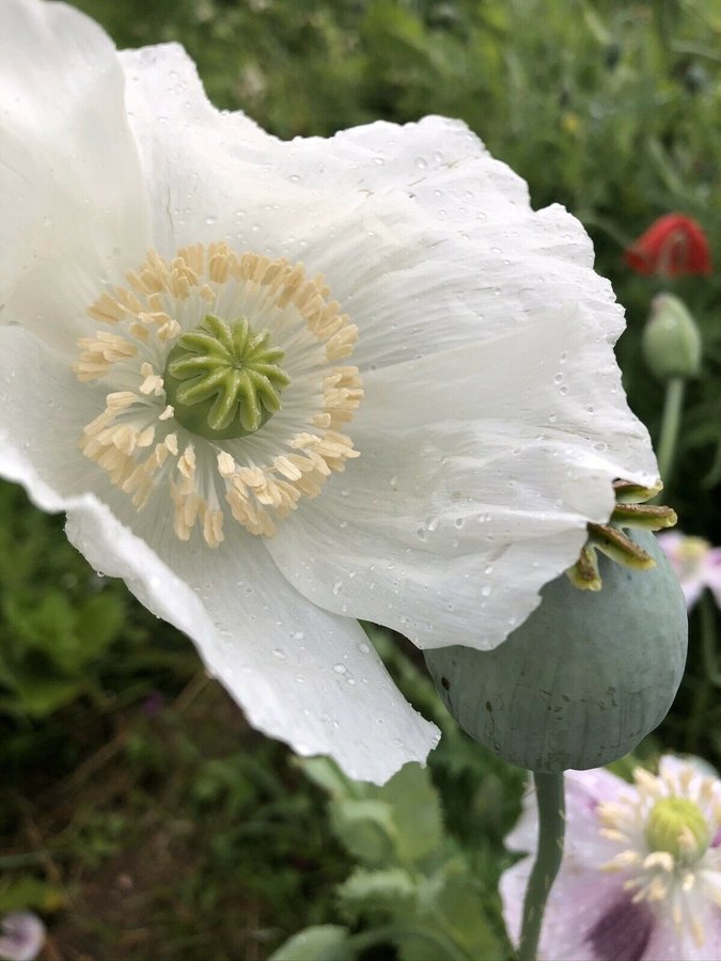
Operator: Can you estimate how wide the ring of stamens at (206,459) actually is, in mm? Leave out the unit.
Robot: 44
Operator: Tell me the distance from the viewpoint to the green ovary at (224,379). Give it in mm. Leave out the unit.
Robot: 214
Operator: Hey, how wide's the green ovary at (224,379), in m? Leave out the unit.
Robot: 0.02
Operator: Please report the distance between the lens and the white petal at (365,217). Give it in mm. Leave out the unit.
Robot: 224
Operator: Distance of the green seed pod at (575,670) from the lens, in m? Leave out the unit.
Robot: 0.19
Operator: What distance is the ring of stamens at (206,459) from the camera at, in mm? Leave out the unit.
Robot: 227
